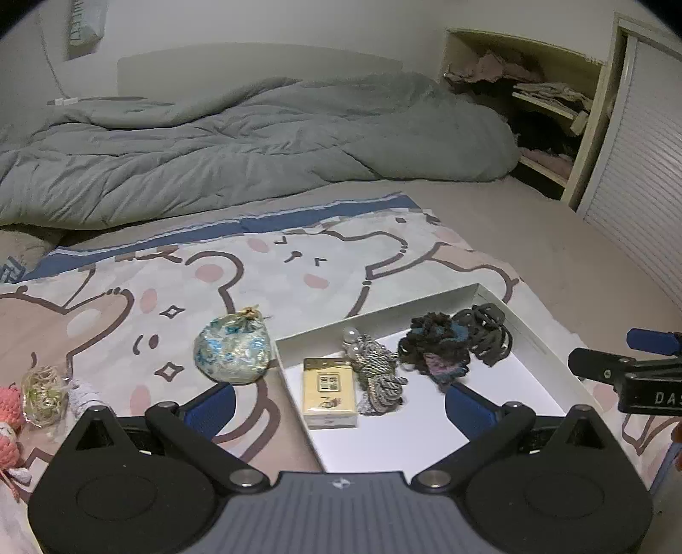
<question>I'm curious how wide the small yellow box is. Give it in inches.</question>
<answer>~2.1 in</answer>
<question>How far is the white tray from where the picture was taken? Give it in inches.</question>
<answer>~12.4 in</answer>
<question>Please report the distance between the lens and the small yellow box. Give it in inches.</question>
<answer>~13.1 in</answer>
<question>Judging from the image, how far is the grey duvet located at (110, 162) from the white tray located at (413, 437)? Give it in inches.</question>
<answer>~31.8 in</answer>
